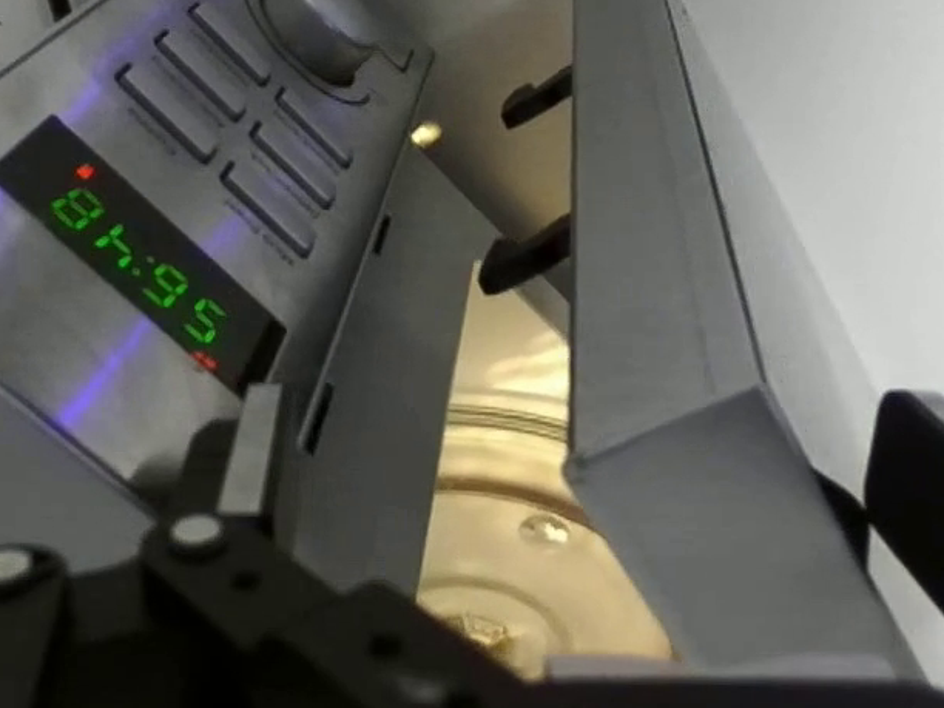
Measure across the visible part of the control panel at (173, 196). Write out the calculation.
Real size ≈ 7.8 cm
Edge pixels: (52, 34), (312, 381)
Size in pixels = √((312 − 52)² + (381 − 34)²) = 434 px
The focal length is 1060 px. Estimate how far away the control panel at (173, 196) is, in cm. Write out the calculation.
Distance from the camera = focal length × real size ÷ size in pixels = 1060 × 7.8 ÷ 434 = 19.1 cm
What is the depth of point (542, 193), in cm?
38.7
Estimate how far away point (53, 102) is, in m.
0.179
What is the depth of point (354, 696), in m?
0.084
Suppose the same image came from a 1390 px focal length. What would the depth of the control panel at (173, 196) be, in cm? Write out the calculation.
Distance from the camera = focal length × real size ÷ size in pixels = 1390 × 7.8 ÷ 434 = 25.0 cm
